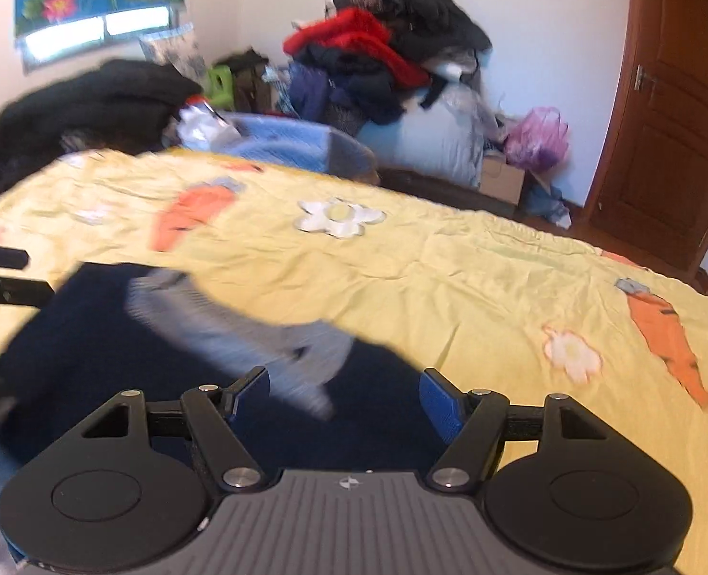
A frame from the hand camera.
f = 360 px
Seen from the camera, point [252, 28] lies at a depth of 208.5 centimetres.
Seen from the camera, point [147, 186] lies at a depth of 47.6 centimetres.
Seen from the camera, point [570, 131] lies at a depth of 155.4 centimetres.
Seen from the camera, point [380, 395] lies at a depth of 22.5 centimetres.
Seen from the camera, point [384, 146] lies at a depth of 150.3 centimetres.
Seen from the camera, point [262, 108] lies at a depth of 215.9 centimetres.
